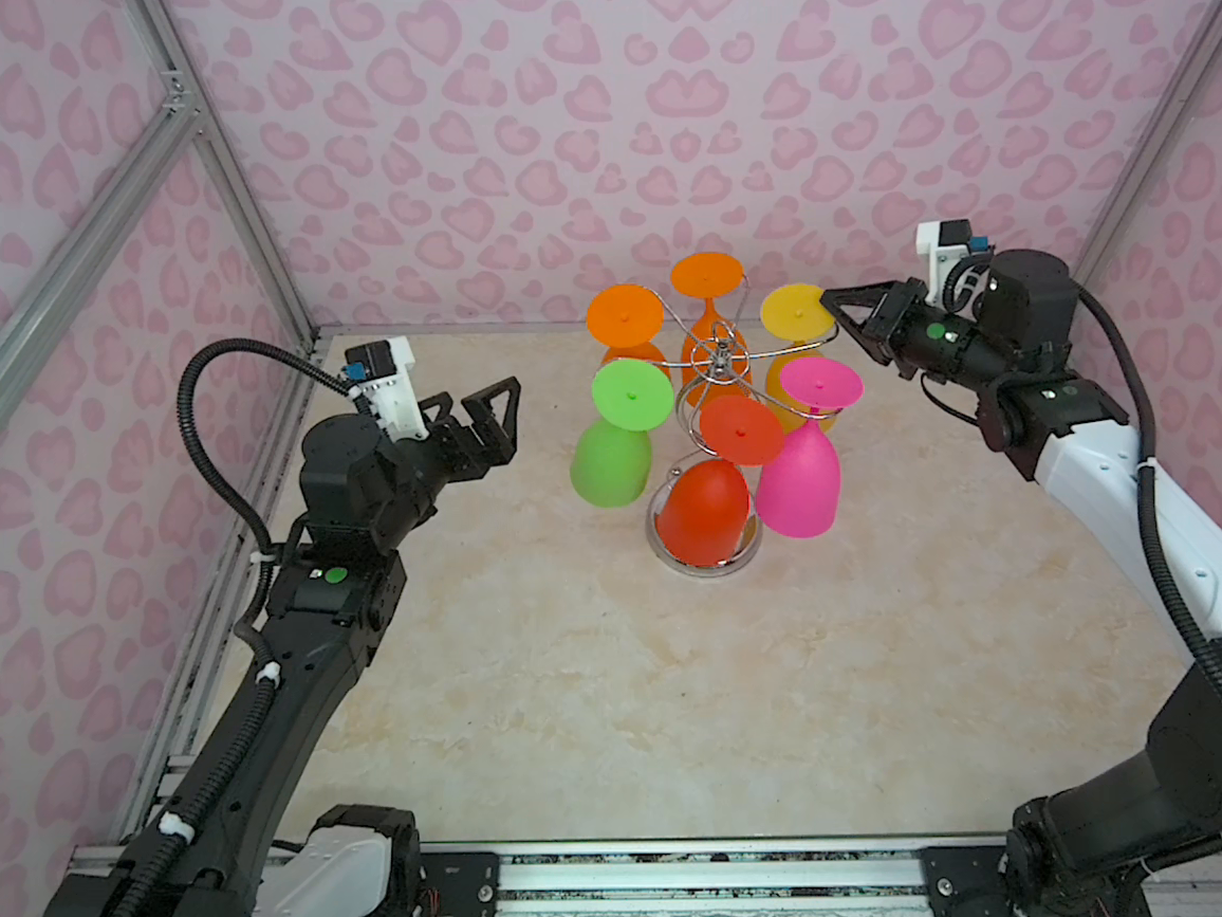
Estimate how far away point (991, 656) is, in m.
0.902
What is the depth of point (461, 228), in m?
1.125
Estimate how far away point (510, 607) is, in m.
0.940
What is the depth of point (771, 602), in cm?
94.7
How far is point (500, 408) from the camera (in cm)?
113.8
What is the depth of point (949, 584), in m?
0.954
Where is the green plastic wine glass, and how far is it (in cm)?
(631, 398), 71.3 cm
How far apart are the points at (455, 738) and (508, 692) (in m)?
0.072
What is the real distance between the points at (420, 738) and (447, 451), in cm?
36.2
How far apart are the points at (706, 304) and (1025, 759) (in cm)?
58.7
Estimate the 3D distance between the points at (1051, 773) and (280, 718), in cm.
76.2
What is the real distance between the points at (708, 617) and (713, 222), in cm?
54.0
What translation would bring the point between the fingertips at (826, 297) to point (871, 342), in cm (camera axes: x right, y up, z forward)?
2.2, -4.9, -8.0
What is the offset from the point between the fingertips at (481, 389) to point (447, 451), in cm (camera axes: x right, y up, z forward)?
-1.2, -5.4, -8.7
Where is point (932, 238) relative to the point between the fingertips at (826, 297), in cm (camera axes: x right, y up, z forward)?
8.8, 4.9, -4.9
